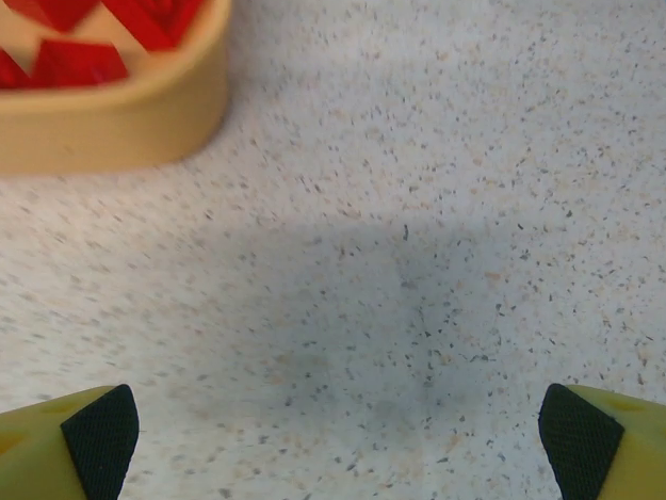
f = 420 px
How much larger is the depth of the surface at (x=617, y=98) than that of the surface at (x=436, y=305)? [millimetres] Roughly is fine. Just the number.
Answer:
51
Tell me how far into the scene the surface at (x=526, y=323) sits, measured from the camera. [millimetres] Roughly is fine. Just the number.
Answer:
189
What is the depth value of the surface at (x=413, y=272)? [millimetres] Roughly is fine. Just the number.
Answer:
192
what is distance of the surface at (x=370, y=168) to the camera
[millimetres] Roughly is fine. Just the number.
Answer:
208
Give an estimate of the distance between the surface at (x=526, y=323) and the surface at (x=436, y=305). [millimetres] Roughly is fine. Just the number.
Answer:
43
